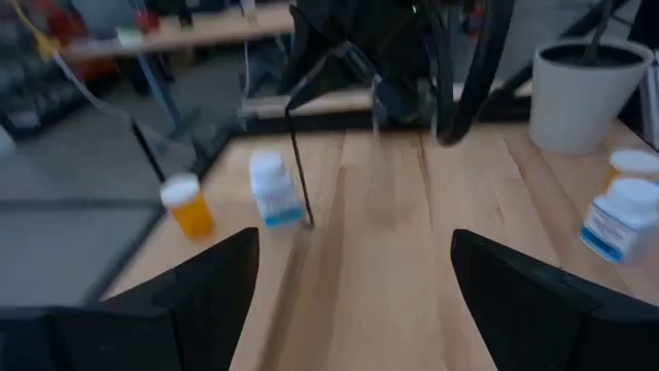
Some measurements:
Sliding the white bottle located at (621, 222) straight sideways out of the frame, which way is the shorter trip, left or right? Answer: right
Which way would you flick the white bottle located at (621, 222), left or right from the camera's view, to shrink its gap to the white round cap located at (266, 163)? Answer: left
